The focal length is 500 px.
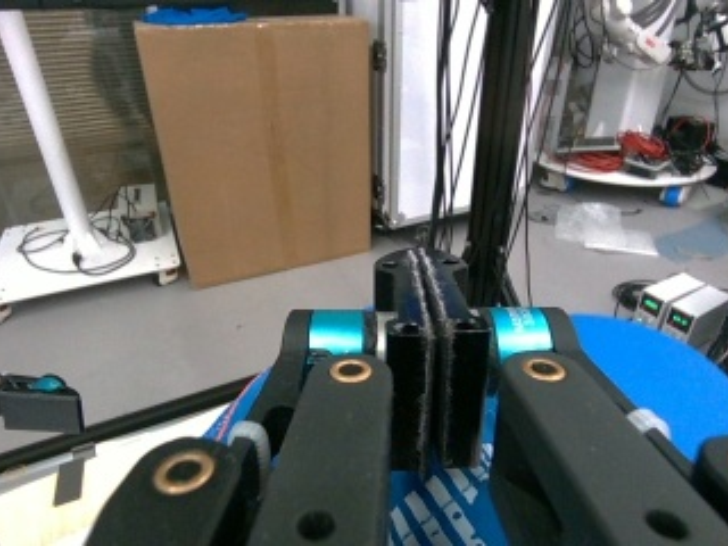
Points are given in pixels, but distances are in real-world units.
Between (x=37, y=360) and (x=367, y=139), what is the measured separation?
1.35 meters

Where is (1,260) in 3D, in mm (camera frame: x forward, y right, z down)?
(1946, -1438, -50)

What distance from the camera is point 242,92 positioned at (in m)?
1.61

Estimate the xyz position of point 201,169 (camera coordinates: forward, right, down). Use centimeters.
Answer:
(167.7, -55.2, -35.2)

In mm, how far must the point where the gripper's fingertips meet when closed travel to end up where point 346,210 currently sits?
1879

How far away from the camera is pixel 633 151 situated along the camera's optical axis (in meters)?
2.56

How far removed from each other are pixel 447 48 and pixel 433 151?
890 millimetres

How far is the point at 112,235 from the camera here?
208.5 cm

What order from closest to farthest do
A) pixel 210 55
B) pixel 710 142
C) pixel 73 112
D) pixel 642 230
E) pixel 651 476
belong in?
pixel 651 476 → pixel 210 55 → pixel 73 112 → pixel 642 230 → pixel 710 142

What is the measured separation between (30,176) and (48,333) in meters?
0.86

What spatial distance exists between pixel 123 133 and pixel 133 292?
2.485ft

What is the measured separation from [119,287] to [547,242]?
1.81 m

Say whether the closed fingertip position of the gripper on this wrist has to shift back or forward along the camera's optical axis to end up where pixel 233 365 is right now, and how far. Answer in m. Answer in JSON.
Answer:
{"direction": "forward", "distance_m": 1.440}

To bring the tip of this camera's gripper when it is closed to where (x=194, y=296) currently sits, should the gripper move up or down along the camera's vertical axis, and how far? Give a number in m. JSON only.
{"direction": "down", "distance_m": 0.084}

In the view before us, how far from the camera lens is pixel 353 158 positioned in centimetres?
187.8

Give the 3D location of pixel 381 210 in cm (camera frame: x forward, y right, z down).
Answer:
(207.4, 7.1, -26.2)

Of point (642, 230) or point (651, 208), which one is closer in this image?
point (642, 230)

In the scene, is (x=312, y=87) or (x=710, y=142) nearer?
(x=312, y=87)

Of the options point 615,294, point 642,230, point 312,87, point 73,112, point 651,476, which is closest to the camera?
point 651,476

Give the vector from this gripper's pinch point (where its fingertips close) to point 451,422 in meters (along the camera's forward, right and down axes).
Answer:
(-0.024, 0.007, 0.020)

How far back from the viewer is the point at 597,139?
106.31 inches

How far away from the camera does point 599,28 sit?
2.44 metres

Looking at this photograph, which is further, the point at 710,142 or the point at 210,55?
the point at 710,142

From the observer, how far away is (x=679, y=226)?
7.639 feet

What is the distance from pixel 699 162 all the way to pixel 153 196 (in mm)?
2781

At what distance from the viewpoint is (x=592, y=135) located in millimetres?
2791

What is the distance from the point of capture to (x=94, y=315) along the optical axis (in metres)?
1.78
